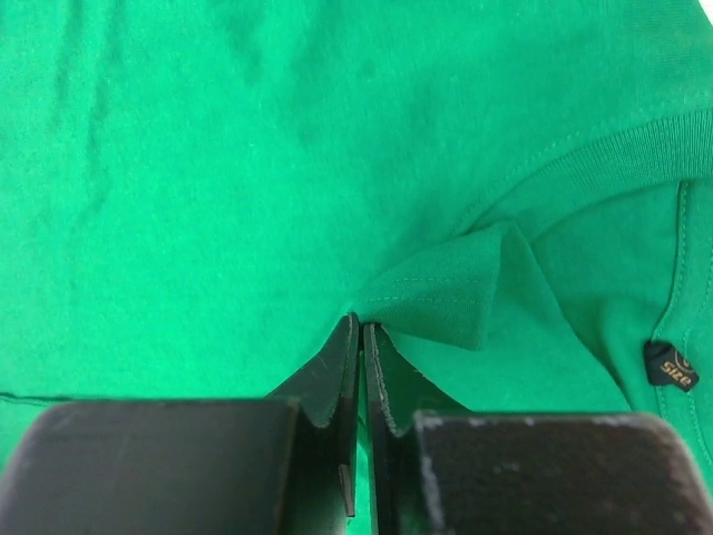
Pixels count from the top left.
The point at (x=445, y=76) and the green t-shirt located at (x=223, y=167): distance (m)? 0.095 m.
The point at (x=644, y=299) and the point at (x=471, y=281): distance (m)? 0.053 m.
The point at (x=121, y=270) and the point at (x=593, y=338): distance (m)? 0.216 m.
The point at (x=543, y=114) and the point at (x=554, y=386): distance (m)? 0.094 m.
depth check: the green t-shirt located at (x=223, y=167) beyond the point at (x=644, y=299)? Yes.
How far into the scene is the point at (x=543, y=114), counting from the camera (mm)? 131 mm.
